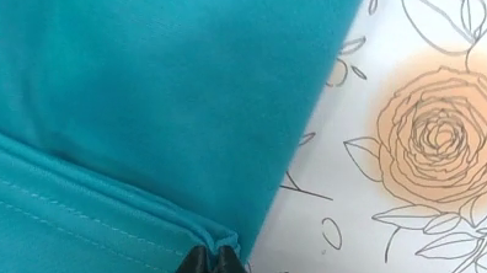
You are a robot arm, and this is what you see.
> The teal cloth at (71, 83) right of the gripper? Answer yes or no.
No.
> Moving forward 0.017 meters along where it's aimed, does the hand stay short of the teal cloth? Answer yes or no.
Yes.
